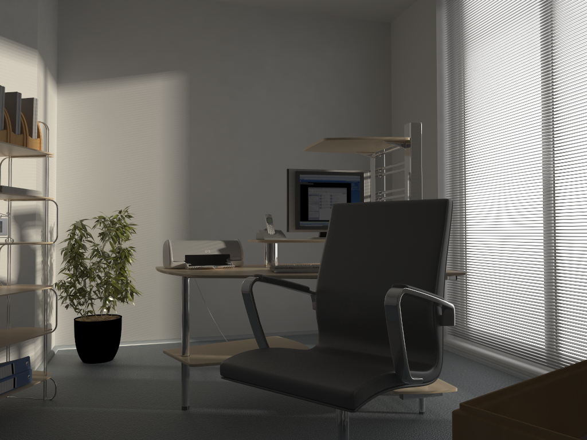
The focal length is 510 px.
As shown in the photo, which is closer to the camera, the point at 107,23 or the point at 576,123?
the point at 576,123

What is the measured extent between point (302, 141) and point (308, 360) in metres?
3.39

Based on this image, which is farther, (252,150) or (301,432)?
(252,150)

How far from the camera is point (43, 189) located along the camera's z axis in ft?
11.8

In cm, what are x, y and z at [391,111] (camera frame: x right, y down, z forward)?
(96, -106, 497)

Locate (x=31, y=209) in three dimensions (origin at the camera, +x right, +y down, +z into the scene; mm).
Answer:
(-1695, -65, 3285)

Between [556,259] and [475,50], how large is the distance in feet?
5.66

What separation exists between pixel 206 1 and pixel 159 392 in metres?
3.31

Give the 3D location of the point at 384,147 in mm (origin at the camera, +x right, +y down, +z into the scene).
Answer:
(565, -451, 3160)

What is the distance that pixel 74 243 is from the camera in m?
3.57

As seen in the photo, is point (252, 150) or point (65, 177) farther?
point (252, 150)

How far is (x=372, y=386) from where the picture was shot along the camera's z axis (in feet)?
4.34

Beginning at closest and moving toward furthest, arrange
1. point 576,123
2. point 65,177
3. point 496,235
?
1. point 576,123
2. point 496,235
3. point 65,177

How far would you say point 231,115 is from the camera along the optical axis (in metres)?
4.52

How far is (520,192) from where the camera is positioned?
3526mm

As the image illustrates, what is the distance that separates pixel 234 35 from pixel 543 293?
327cm

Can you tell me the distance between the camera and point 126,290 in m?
3.83

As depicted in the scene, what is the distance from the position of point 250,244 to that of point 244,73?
154 cm

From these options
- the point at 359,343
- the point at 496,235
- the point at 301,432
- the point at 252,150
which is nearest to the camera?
the point at 359,343

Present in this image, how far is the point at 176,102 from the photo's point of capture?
173 inches

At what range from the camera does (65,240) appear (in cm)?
350

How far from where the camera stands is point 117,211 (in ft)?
13.9

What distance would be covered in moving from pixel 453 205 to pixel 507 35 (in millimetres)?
1307
